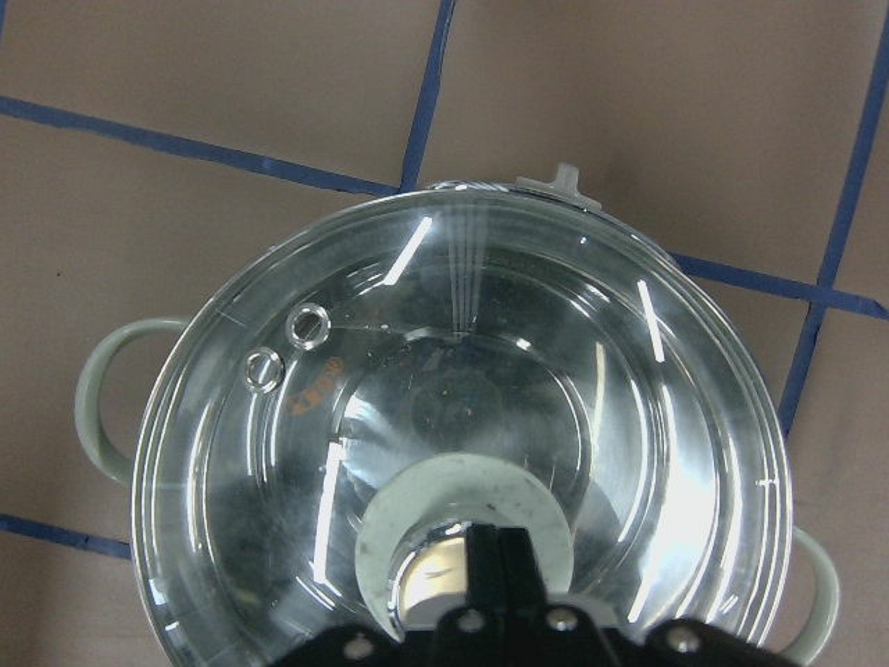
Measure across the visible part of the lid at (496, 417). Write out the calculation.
Real size ≈ 22.6 cm
Endpoints: (142, 433), (770, 405)
Size in the image = √((770 - 142)² + (433 - 405)²) = 629 px
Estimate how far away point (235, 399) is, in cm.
24.4
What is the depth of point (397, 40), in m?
0.36
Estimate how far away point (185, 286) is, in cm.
36.6
